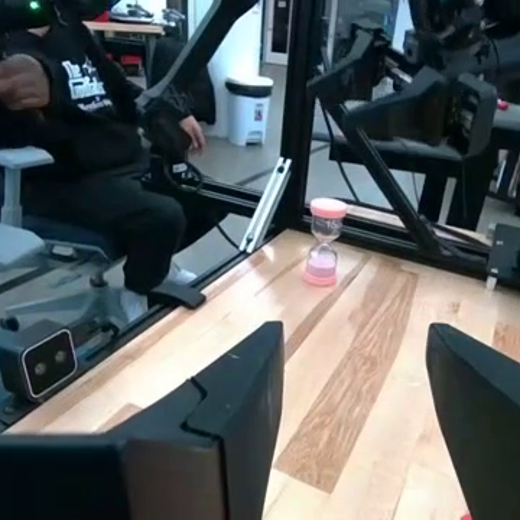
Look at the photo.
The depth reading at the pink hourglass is 0.545 meters.
